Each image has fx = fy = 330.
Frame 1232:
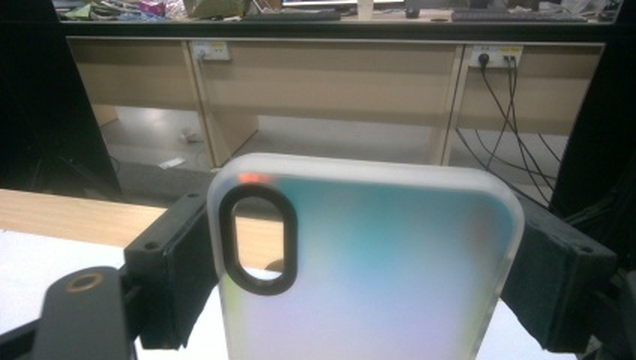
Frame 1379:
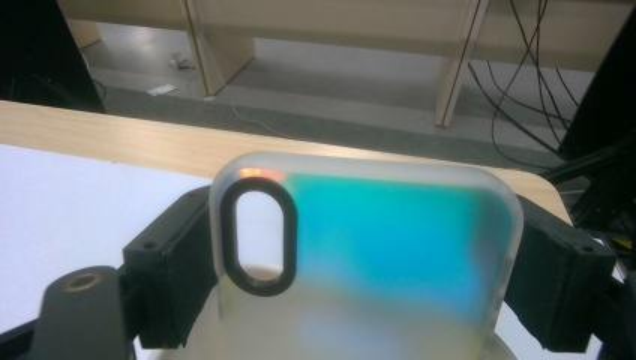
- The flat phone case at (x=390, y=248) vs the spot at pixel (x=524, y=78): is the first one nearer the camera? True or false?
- true
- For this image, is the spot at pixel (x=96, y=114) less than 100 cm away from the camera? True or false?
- true
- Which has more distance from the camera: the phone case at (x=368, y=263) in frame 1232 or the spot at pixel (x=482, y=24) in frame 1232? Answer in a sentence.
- The spot at pixel (x=482, y=24) in frame 1232 is the more distant one.
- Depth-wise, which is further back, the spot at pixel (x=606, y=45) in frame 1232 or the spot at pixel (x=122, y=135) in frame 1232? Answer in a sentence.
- The more distant is the spot at pixel (x=122, y=135) in frame 1232.
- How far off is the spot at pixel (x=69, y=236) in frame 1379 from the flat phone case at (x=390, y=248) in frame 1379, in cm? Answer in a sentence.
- The distance is about 25.9 cm.
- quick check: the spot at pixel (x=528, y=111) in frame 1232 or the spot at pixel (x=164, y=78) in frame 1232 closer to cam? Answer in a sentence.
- That would be the spot at pixel (x=528, y=111) in frame 1232.
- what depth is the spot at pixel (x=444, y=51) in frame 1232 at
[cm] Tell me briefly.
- Around 129.5 cm.
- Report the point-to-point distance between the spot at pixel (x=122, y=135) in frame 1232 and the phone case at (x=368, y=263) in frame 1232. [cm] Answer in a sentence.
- The distance is about 256.8 cm.
